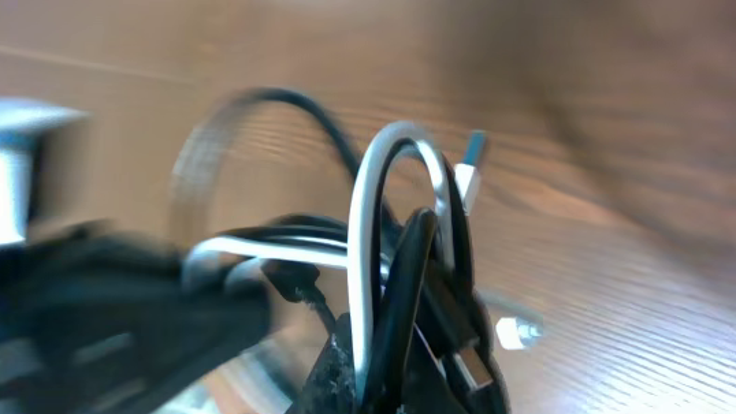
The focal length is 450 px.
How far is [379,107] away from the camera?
15.94 inches

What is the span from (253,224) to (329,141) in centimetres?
23.3

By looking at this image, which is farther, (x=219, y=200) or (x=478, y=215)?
(x=219, y=200)

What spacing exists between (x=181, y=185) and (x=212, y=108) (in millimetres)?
178

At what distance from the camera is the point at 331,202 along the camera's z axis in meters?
0.469

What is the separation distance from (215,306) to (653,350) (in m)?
0.205

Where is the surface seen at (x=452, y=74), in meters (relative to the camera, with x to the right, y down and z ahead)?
(0.063, -0.099, 0.331)

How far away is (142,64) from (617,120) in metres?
0.834

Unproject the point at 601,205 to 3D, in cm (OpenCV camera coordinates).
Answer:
(12.5, -0.1, 23.8)

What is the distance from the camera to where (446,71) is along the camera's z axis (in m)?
0.335

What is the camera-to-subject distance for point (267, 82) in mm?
621

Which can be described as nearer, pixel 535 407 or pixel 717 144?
pixel 717 144

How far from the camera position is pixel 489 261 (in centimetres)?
29.9

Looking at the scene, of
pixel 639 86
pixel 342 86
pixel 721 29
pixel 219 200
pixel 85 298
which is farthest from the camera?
pixel 219 200

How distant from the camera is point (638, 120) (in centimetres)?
22.4

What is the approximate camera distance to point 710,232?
0.651ft

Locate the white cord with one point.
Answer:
(361,234)

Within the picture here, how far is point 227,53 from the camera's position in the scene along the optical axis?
77.2 cm
